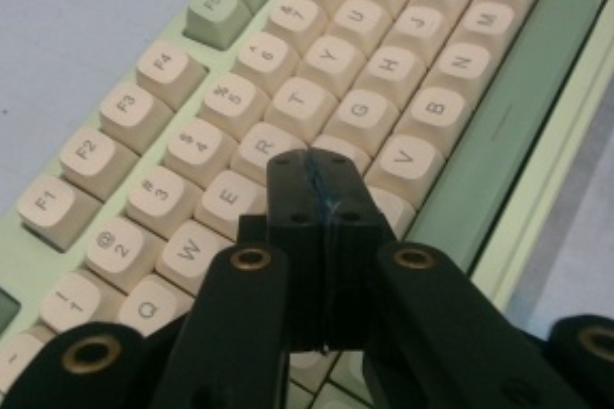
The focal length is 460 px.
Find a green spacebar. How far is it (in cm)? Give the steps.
Position in the image: (455, 218)
Endpoints: (480, 107), (535, 135)
Apparent size = √((535 - 480)² + (135 - 107)²) = 62 px
Physical size ≈ 1.7 cm
Depth = focal length × physical size / apparent size = 460 × 1.7 / 62 = 12.6 cm
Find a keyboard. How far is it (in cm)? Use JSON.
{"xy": [427, 69], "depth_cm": 14.5}
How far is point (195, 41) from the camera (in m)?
0.16
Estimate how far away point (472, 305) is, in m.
0.07
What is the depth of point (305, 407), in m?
0.11
